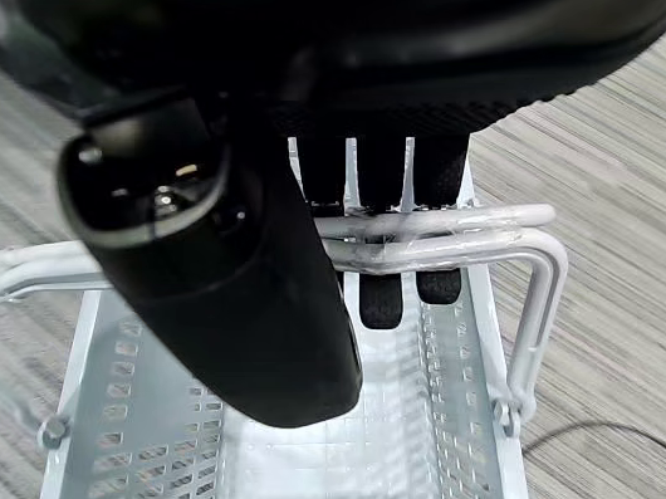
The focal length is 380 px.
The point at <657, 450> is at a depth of 595 mm.
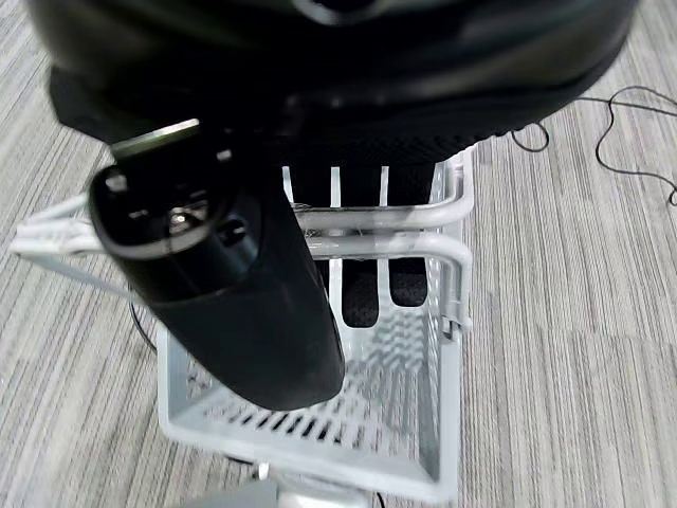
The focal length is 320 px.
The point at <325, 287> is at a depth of 97 mm.
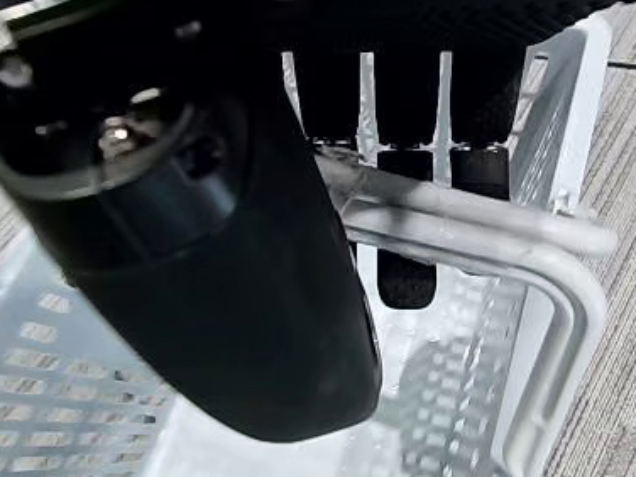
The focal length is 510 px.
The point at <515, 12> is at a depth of 58 mm.
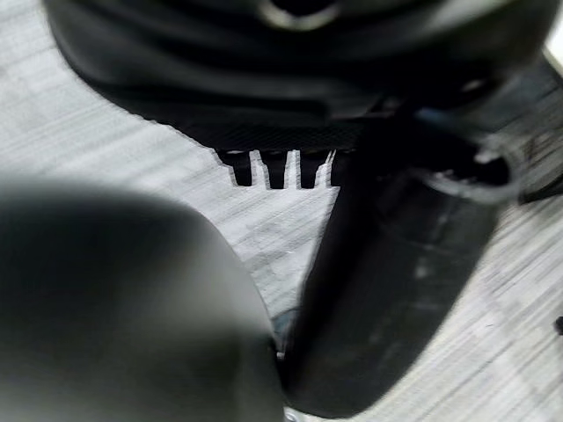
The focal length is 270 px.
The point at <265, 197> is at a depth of 668 mm.
